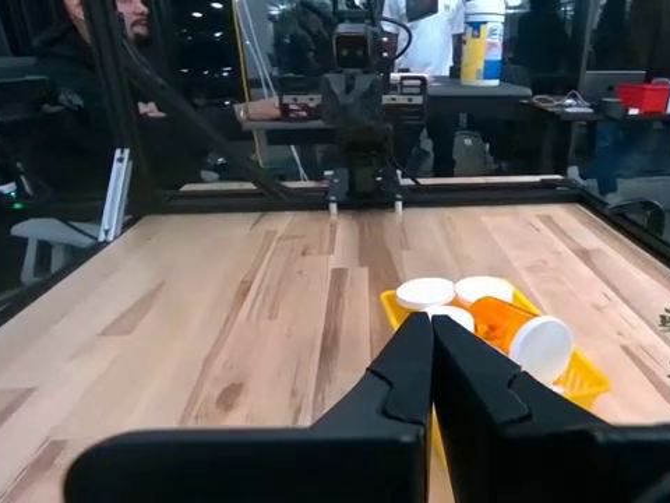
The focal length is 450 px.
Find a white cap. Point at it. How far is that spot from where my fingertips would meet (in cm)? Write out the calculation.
Where the fingertips would meet: at (437, 330), depth ≈ 10.9 cm
White cap: at (423, 292), depth ≈ 35.2 cm
Ahead = object depth - fingertip depth = 35.2 - 10.9 = 24.3 cm
Right of the fingertips ≈ 1.3 cm
Down from the fingertips ≈ 1.2 cm
Straight-line distance = √(ahead² + right² + down²) = √(24.3² + 1.3² + 1.2²) = 24.4 cm
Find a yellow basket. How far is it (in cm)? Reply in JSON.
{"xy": [585, 383], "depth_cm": 29.4}
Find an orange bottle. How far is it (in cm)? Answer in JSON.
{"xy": [499, 315], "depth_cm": 33.3}
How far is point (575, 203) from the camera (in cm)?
78.2
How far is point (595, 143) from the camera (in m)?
2.735
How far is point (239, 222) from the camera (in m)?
0.709
